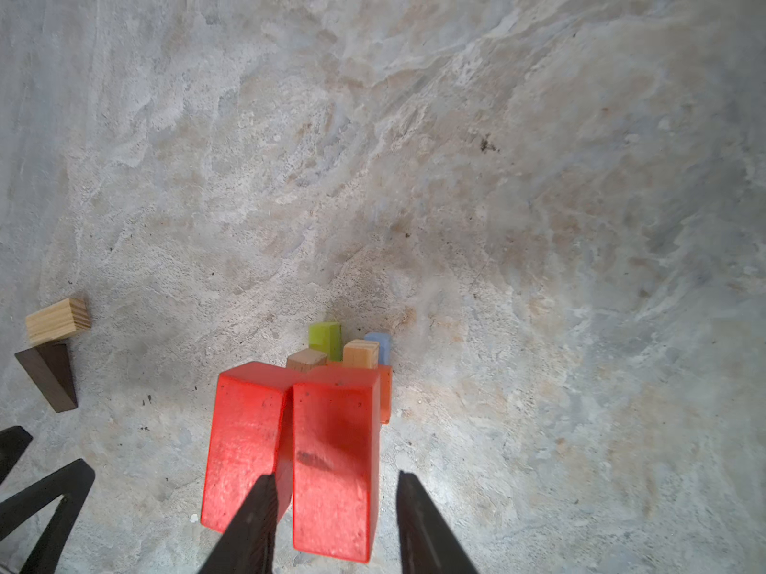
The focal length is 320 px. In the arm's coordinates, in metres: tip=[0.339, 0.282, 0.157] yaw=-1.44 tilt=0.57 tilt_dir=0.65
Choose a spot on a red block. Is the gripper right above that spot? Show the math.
Red block: pixel (338, 423)
Where the gripper would land: (349, 464)
Gap right in the picture ~ -0.004 m
Gap up in the picture ~ 0.014 m
Picture right, in the arm's axes = (cos(yaw), sin(yaw)) = (cos(-1.44), sin(-1.44)) = (0.130, -0.991)
Picture up, in the arm's axes = (-sin(yaw), cos(yaw)) = (0.991, 0.130)
Move = gap right * picture right + gap up * picture up = -0.004 * (0.130, -0.991) + 0.014 * (0.991, 0.130) = (0.013, 0.006) m
Target = tip + move = (0.339, 0.282) + (0.013, 0.006) = (0.352, 0.288) m
Length of the move = sqrt(0.013**2 + 0.006**2) = 0.014 m
Lined up (within 0.02 m)? 0.014 < 0.02, so yes
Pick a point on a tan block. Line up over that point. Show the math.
Tan block: pixel (63, 319)
Where the gripper would land: (349, 464)
Gap right in the picture ~ -0.294 m
Gap up in the picture ~ 0.049 m
Picture right, in the arm's axes = (cos(yaw), sin(yaw)) = (cos(-1.44), sin(-1.44)) = (0.130, -0.991)
Picture up, in the arm's axes = (-sin(yaw), cos(yaw)) = (0.991, 0.130)
Move = gap right * picture right + gap up * picture up = -0.294 * (0.130, -0.991) + 0.049 * (0.991, 0.130) = (0.010, 0.298) m
Target = tip + move = (0.339, 0.282) + (0.010, 0.298) = (0.349, 0.580) m
Length of the move = sqrt(0.010**2 + 0.298**2) = 0.298 m
Lined up already (within 0.02 m)? 0.298 >= 0.02, so no
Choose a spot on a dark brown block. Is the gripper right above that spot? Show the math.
Dark brown block: pixel (44, 361)
Where the gripper would land: (349, 464)
Gap right in the picture ~ -0.311 m
Gap up in the picture ~ 0.014 m
Picture right, in the arm's axes = (cos(yaw), sin(yaw)) = (cos(-1.44), sin(-1.44)) = (0.130, -0.991)
Picture up, in the arm's axes = (-sin(yaw), cos(yaw)) = (0.991, 0.130)
Move = gap right * picture right + gap up * picture up = -0.311 * (0.130, -0.991) + 0.014 * (0.991, 0.130) = (-0.027, 0.310) m
Target = tip + move = (0.339, 0.282) + (-0.027, 0.310) = (0.312, 0.592) m
Length of the move = sqrt((-0.027)**2 + 0.310**2) = 0.311 m
Lined up (within 0.02 m)? 0.311 >= 0.02, so no
